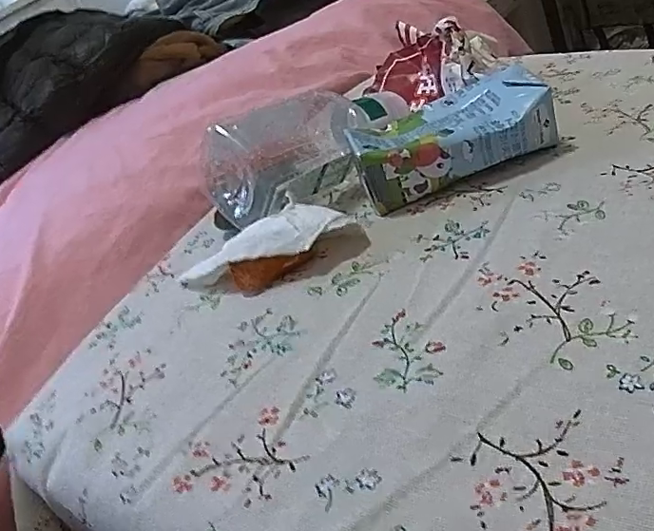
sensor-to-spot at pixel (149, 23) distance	103.7cm.
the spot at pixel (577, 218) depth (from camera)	27.5cm.
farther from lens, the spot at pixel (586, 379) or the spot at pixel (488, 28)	The spot at pixel (488, 28).
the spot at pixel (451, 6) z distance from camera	77.0cm.
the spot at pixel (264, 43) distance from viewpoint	73.6cm.
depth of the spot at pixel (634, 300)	21.2cm.
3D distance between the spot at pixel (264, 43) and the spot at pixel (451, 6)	26.4cm.
